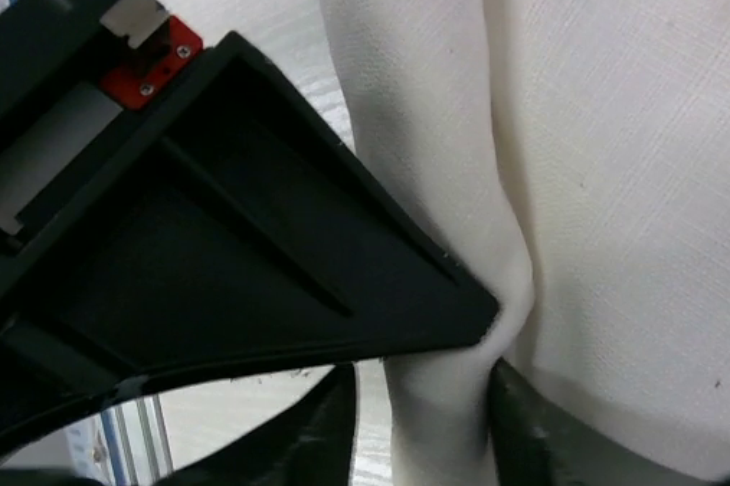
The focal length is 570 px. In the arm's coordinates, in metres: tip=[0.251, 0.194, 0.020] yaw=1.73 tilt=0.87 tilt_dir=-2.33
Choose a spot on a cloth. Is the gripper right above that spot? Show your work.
Cloth: at (644, 138)
Where the gripper would land: (422, 377)
Error right in the image ~ 0.048 m
Error up in the image ~ 0.060 m
Image right, in the arm's axes = (cos(yaw), sin(yaw)) = (cos(1.73), sin(1.73)) = (-0.159, 0.987)
Image up, in the arm's axes = (-sin(yaw), cos(yaw)) = (-0.987, -0.159)
Move = error right * image right + error up * image up = 0.048 * (-0.159, 0.987) + 0.060 * (-0.987, -0.159) = (-0.067, 0.038) m
Goal = tip + move = (0.251, 0.194) + (-0.067, 0.038) = (0.184, 0.232) m
Length of the move = sqrt((-0.067)**2 + 0.038**2) = 0.077 m
Lined up (within 0.02 m)? 0.077 >= 0.02, so no
